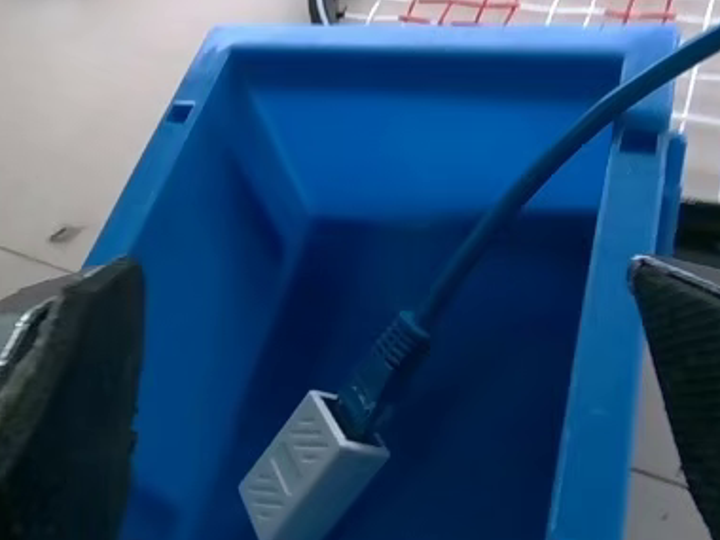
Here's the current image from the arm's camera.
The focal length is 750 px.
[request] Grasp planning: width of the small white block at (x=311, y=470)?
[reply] 2.6cm
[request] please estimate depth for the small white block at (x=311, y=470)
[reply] 18.6cm
